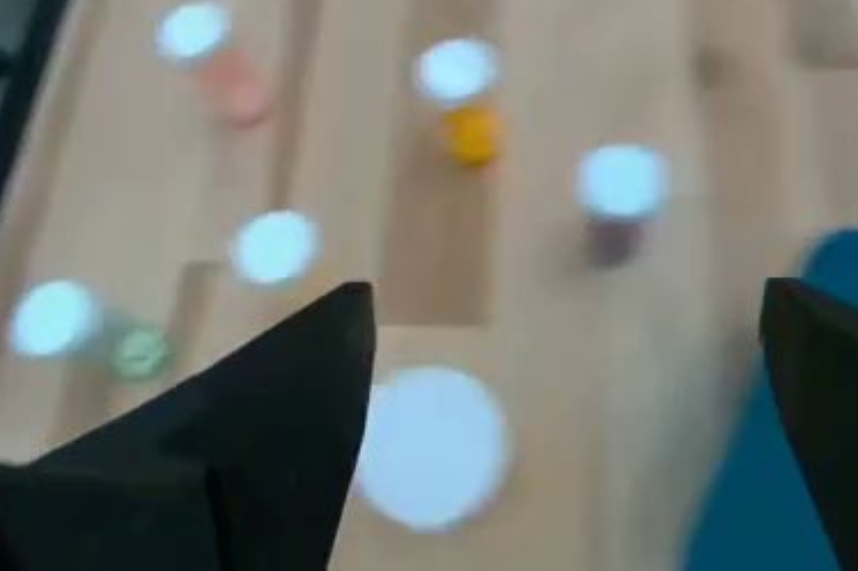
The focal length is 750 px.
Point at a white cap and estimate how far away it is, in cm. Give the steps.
Position in the image: (437, 436)
Edges: (421, 531), (450, 369)
Span in the image = sqrt((450 - 421)^2 + (531 - 369)^2) = 165 px
Real span: about 4.5 cm
Depth = focal length * real span / span in the image = 750 * 4.5 / 165 = 20.5 cm
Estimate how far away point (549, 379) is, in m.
0.282
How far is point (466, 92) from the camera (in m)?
0.266
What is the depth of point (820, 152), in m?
0.309
